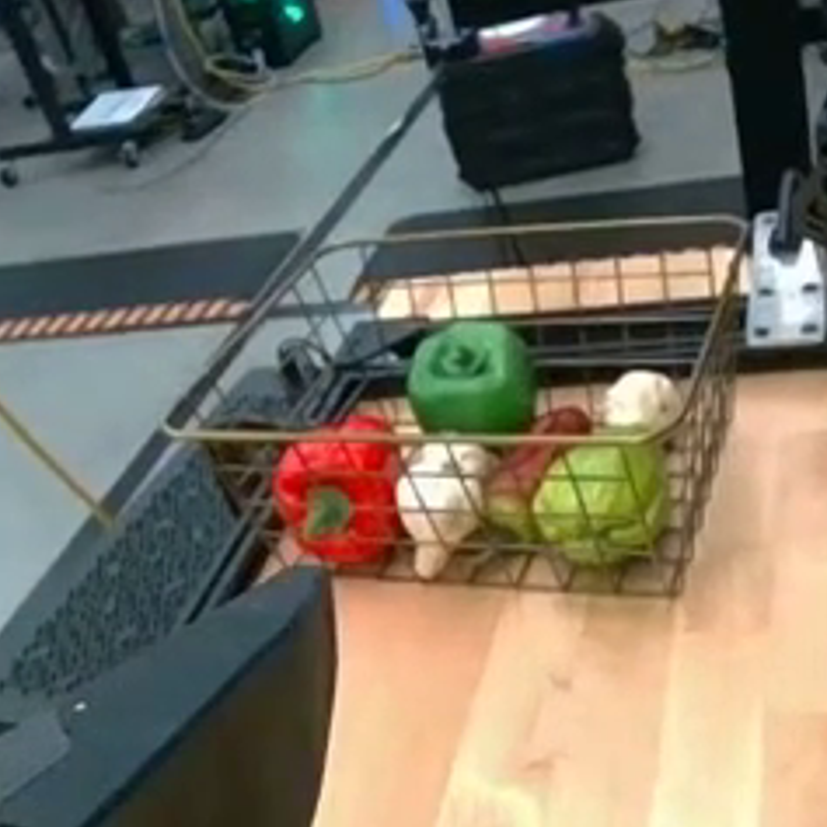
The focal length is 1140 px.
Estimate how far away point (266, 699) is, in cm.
8.5
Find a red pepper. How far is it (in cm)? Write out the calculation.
Location: (333, 476)
Edges: (334, 427), (334, 563)
Span in pixels = 563 - 427 = 136 px
True span ≈ 7.8 cm
Depth = focal length · true span / span in pixels = 1140 · 7.8 / 136 = 65.4 cm
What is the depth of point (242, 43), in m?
5.092
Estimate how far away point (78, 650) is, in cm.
109.1
